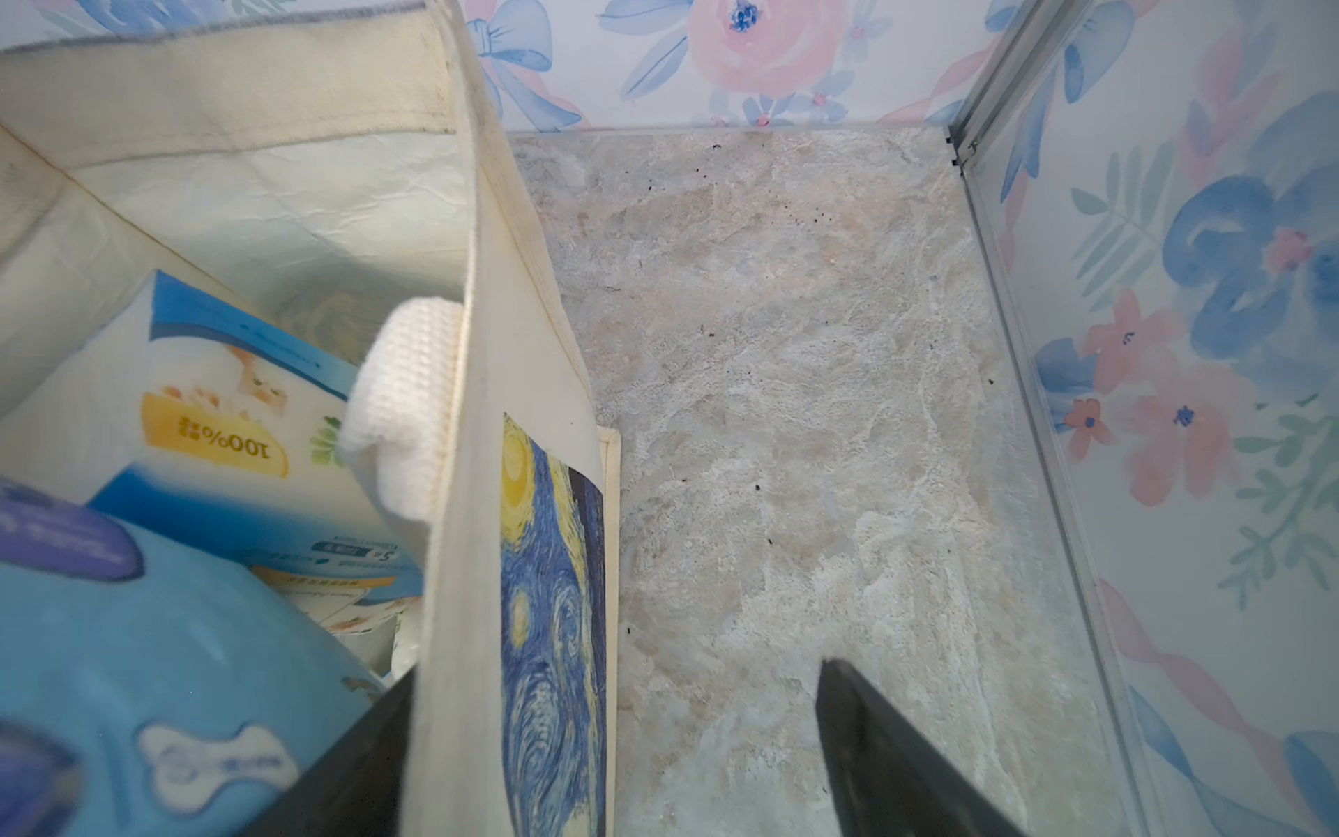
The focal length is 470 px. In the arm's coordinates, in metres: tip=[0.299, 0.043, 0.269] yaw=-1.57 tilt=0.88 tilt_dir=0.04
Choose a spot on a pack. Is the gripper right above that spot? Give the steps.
Pack: pixel (217, 363)
Spot straight below the gripper: (657, 653)
Gap right in the image ≈ -0.116 m
Gap up in the image ≈ 0.070 m
Image right, in the arm's axes = (cos(yaw), sin(yaw)) = (cos(-1.57), sin(-1.57)) = (0.001, -1.000)
Image up, in the arm's axes = (-sin(yaw), cos(yaw)) = (1.000, 0.001)
Move = gap right · image right + gap up · image up = -0.116 · (0.001, -1.000) + 0.070 · (1.000, 0.001) = (0.070, 0.116) m
Goal = tip + move = (0.299, 0.043) + (0.070, 0.116) = (0.369, 0.159) m
Length of the move = √(0.070² + 0.116²) = 0.135 m
Lined up (within 0.02 m)? 0.135 ≥ 0.02, so no
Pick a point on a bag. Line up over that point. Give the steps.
Bag: pixel (239, 108)
Spot straight below the gripper: (657, 653)
Gap right in the image ≈ -0.118 m
Gap up in the image ≈ 0.139 m
Image right, in the arm's axes = (cos(yaw), sin(yaw)) = (cos(-1.57), sin(-1.57)) = (0.001, -1.000)
Image up, in the arm's axes = (-sin(yaw), cos(yaw)) = (1.000, 0.001)
Move = gap right · image right + gap up · image up = -0.118 · (0.001, -1.000) + 0.139 · (1.000, 0.001) = (0.139, 0.118) m
Goal = tip + move = (0.299, 0.043) + (0.139, 0.118) = (0.438, 0.161) m
Length of the move = √(0.139² + 0.118²) = 0.182 m
Lined up before the move (within 0.02 m)? 0.182 ≥ 0.02, so no
